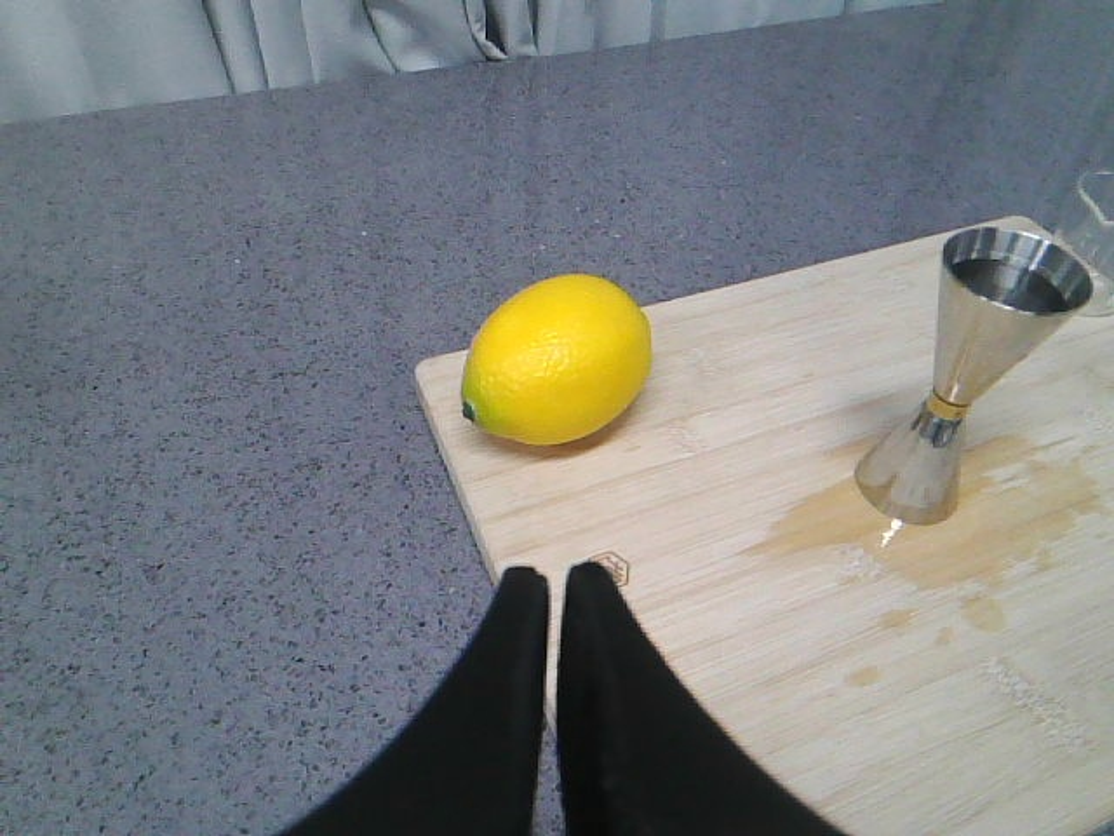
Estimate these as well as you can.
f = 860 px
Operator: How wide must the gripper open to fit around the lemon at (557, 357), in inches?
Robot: About 3.0 inches
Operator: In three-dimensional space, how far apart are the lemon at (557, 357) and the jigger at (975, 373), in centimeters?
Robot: About 14.8 centimeters
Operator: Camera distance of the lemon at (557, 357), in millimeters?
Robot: About 332 millimeters
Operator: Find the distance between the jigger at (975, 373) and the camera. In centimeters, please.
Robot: About 30.0 centimeters
